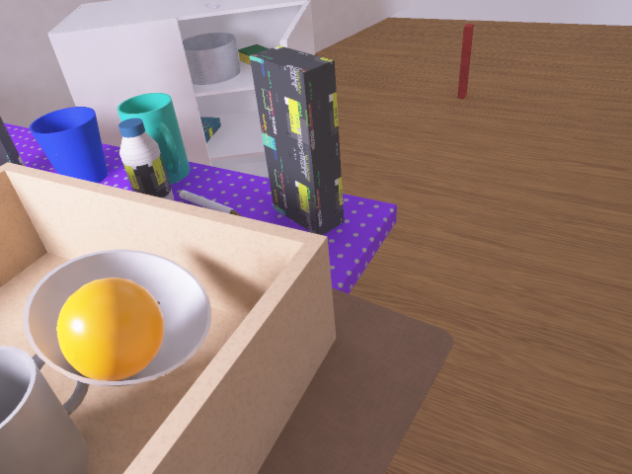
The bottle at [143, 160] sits 24.9 inches from the camera.
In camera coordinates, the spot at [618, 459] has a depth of 51.7 inches.
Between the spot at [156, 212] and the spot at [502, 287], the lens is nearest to the spot at [156, 212].
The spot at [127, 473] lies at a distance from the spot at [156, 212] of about 10.1 inches.
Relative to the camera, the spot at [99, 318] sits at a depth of 12.6 inches.
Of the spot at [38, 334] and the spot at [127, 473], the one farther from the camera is the spot at [38, 334].
